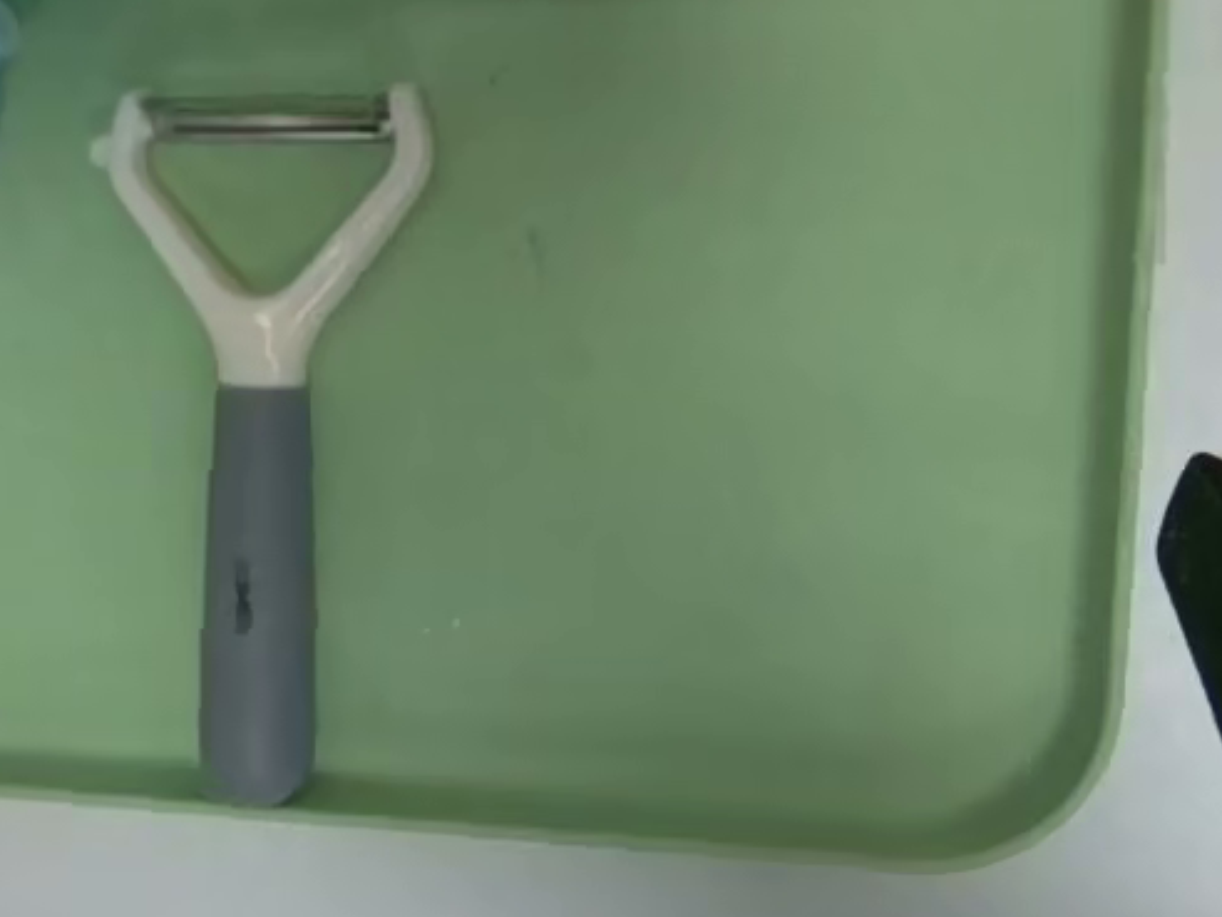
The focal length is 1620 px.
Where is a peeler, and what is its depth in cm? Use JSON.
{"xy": [262, 329], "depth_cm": 31.4}
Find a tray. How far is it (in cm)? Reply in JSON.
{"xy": [726, 366], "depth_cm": 30.4}
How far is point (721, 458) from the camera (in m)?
0.307
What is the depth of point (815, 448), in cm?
30.2
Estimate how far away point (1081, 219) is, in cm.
28.2
